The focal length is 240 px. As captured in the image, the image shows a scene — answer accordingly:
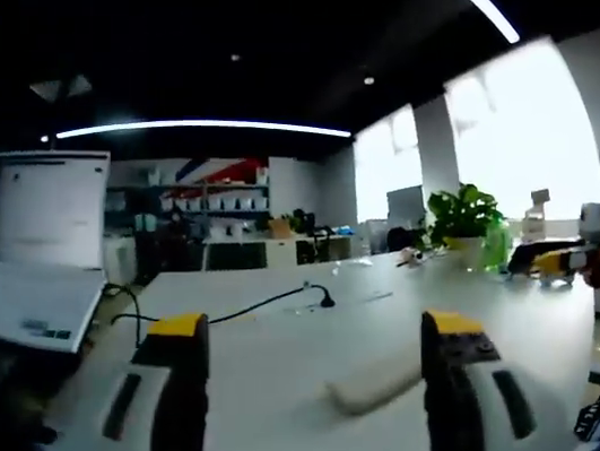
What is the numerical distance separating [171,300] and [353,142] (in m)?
4.530

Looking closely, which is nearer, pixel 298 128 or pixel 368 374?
pixel 368 374

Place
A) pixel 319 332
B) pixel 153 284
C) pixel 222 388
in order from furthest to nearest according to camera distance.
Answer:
1. pixel 153 284
2. pixel 319 332
3. pixel 222 388

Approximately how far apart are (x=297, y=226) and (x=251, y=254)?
1385mm

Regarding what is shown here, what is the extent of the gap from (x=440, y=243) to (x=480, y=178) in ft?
6.266

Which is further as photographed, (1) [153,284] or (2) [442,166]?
(2) [442,166]

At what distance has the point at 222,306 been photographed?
579mm

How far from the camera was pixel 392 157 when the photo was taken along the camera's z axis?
3.465 metres

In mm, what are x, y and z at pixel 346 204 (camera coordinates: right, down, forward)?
(939, -434, 4744)

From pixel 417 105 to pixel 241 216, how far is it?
3917mm

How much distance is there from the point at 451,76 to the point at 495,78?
0.652 m

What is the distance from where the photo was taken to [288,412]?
21.3 centimetres

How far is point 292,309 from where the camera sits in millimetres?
570

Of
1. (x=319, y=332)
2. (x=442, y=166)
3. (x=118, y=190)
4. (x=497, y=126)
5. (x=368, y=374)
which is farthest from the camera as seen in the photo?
(x=118, y=190)

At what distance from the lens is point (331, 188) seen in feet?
17.194

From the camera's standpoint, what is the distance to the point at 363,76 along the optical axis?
2.585 metres

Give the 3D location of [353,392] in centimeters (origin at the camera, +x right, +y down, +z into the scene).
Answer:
(6.2, 21.5, 24.2)

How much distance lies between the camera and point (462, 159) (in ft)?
7.370

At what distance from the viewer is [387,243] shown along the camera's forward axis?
6.440 feet

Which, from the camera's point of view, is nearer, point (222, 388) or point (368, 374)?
point (222, 388)

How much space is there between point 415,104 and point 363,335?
11.327 ft

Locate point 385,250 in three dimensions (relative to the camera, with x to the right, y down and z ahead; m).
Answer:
(0.740, 0.222, 1.956)

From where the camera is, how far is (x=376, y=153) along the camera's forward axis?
12.534 feet
